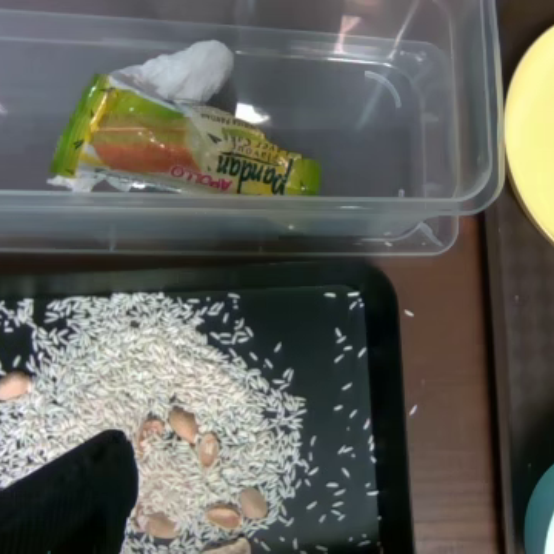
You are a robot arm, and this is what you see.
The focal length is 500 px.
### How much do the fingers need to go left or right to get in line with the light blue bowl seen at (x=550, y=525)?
About 11.7 cm right.

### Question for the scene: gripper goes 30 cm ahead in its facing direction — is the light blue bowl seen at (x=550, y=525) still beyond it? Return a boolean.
False

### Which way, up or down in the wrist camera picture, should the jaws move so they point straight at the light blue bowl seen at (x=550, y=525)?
Go down to aim at the light blue bowl seen at (x=550, y=525).

